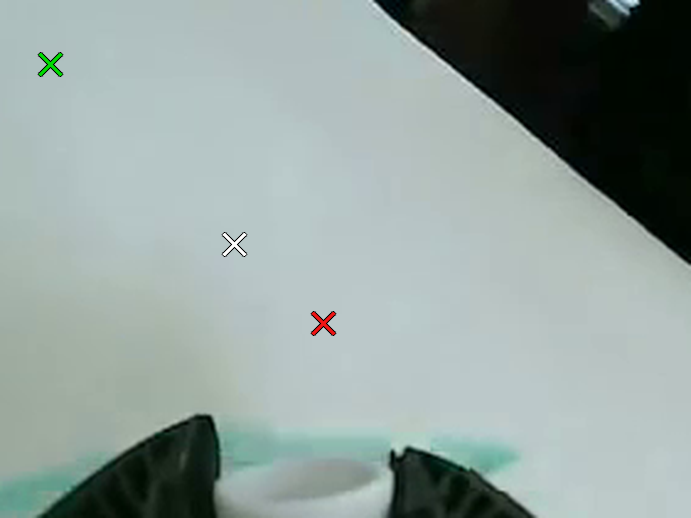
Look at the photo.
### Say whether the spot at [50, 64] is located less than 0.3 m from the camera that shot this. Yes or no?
no

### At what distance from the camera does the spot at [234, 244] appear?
0.482 m

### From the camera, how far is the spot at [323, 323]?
0.470 m

